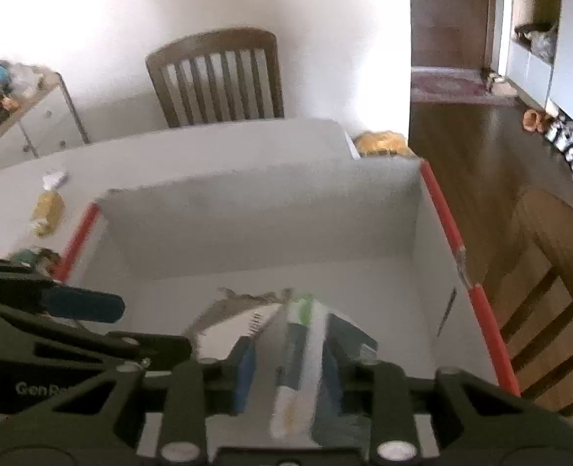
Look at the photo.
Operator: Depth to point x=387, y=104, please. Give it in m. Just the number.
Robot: 1.25
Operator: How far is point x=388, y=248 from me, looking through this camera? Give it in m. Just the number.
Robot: 0.33
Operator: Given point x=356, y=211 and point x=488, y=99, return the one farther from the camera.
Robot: point x=488, y=99
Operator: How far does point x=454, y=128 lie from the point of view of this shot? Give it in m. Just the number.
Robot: 1.97
